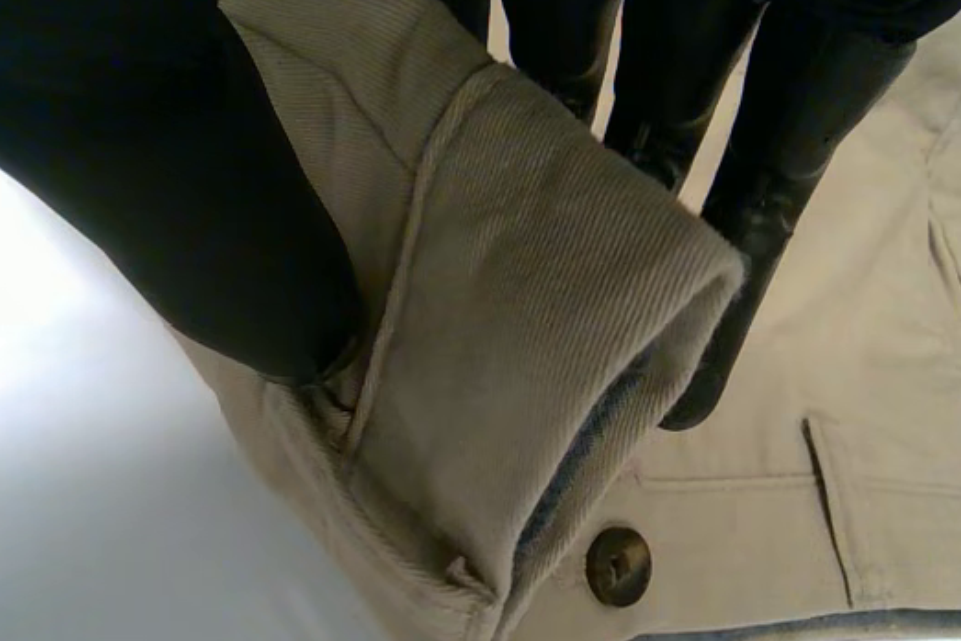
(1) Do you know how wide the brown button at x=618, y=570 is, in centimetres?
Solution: 1.5 cm
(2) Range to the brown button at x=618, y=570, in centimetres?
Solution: 17.4 cm
